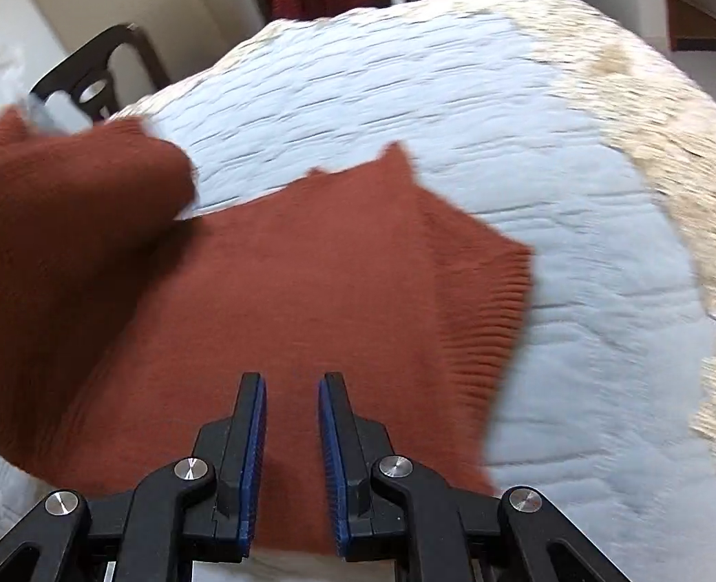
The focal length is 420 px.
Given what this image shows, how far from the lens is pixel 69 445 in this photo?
0.500 feet

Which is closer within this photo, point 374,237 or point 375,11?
point 374,237

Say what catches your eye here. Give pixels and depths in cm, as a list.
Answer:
- rust-red knit sweater (292, 286): 18.7 cm
- quilted pale-blue table cover (498, 107): 25.3 cm

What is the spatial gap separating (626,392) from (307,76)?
1.312 ft

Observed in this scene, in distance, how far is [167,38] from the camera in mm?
998

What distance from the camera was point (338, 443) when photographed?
9.0 cm

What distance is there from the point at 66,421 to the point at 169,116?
457mm

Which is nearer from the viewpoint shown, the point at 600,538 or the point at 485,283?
the point at 600,538

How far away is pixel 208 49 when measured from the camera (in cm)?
103.4

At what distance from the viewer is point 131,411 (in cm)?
16.0

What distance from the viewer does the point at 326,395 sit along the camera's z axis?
0.111m

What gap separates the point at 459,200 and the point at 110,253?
0.614ft

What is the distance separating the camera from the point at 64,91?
0.768m

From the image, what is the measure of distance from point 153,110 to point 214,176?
1.152ft

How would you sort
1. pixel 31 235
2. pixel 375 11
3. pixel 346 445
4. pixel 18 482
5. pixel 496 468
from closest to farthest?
pixel 346 445, pixel 496 468, pixel 31 235, pixel 18 482, pixel 375 11

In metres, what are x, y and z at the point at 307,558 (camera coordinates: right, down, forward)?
(-0.013, 0.090, 0.122)

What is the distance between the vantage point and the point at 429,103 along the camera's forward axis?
28.3 cm

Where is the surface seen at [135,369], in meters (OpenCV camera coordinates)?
(-0.102, 0.038, 0.176)
